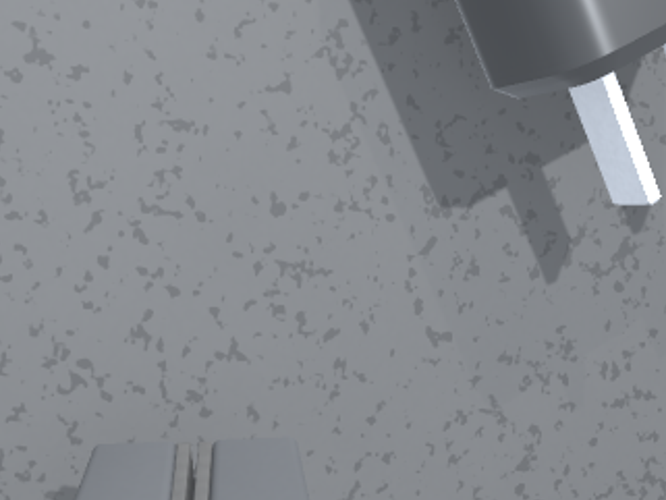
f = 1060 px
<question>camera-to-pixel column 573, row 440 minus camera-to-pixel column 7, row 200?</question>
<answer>0.024 m</answer>
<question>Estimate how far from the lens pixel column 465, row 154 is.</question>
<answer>0.120 m</answer>
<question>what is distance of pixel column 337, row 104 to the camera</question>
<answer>0.115 m</answer>
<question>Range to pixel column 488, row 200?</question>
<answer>0.122 m</answer>
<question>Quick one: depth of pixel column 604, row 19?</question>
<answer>0.102 m</answer>
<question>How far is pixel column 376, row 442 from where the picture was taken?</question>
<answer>0.118 m</answer>
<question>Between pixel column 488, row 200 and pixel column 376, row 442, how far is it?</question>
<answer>0.030 m</answer>
